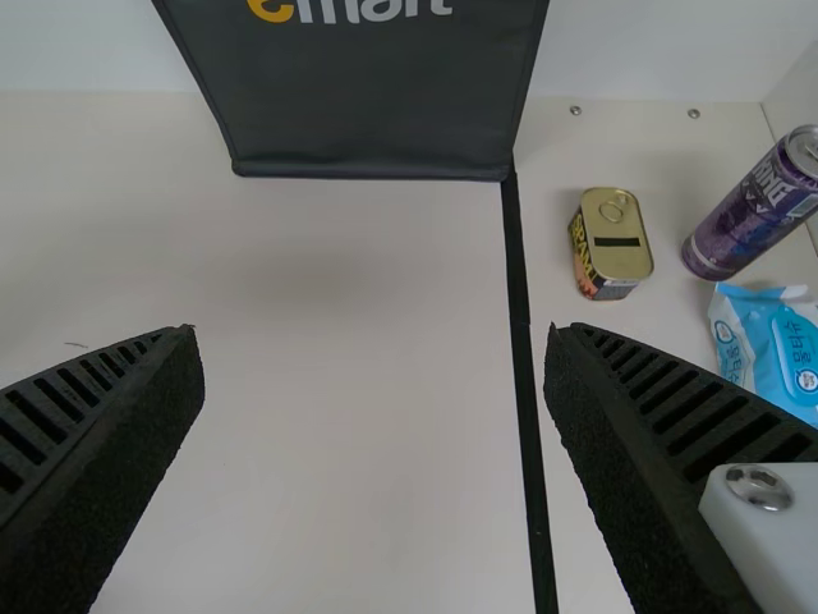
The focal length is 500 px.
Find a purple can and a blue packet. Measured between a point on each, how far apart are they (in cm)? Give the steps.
Purple can: at (773, 198), depth ≈ 38.5 cm
Blue packet: at (764, 331), depth ≈ 41.4 cm
Difference in the image plane ≈ 10.5 cm
Depth difference = 41.4 - 38.5 = 2.9 cm
Total distance = √(difference in the image plane² + depth difference²) = √(10.5² + 2.9²) = 10.9 cm
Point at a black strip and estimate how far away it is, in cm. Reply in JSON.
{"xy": [513, 224], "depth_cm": 51.8}
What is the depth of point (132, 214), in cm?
51.7
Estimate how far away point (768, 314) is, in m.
0.418
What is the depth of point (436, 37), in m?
0.393
